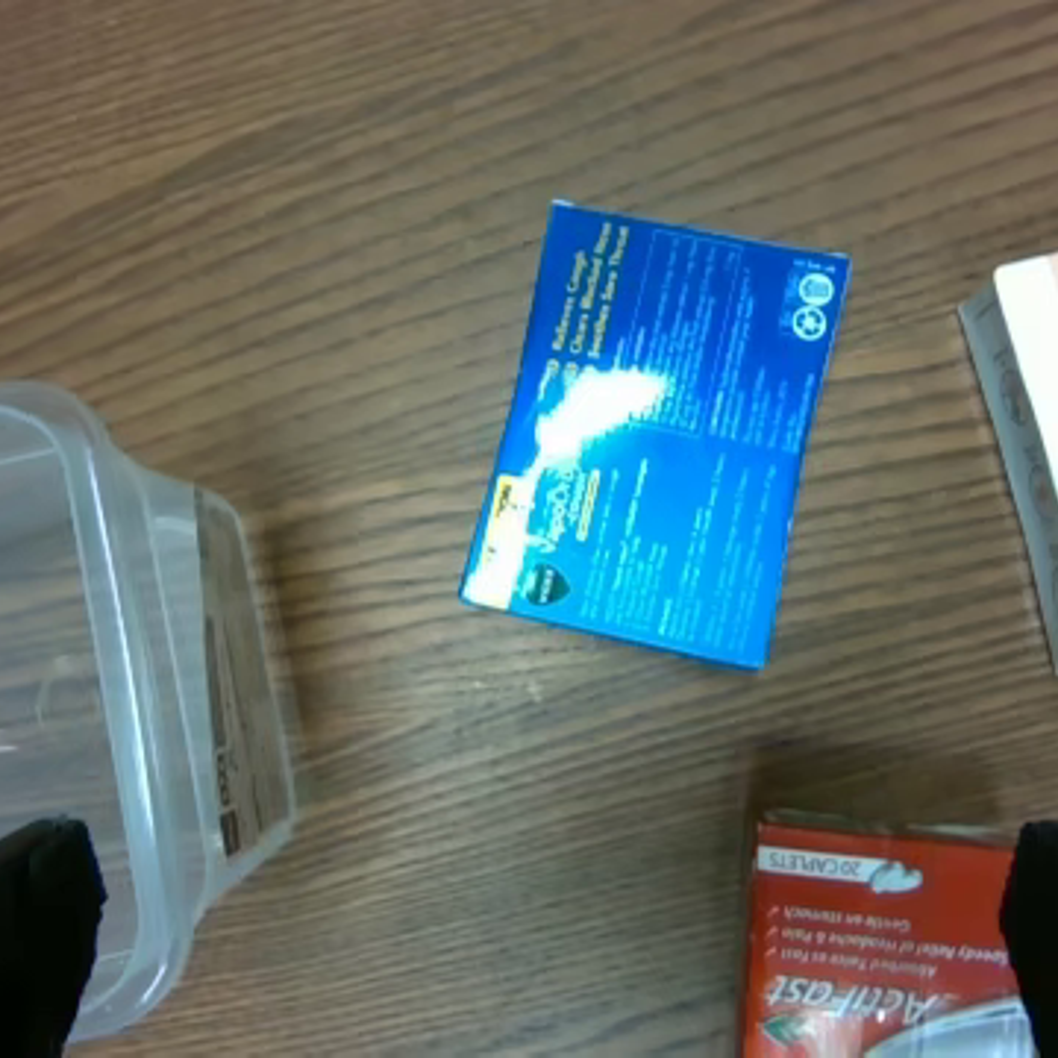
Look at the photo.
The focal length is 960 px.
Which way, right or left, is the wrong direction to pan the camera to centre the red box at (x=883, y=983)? left
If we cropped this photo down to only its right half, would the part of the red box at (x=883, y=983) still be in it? yes
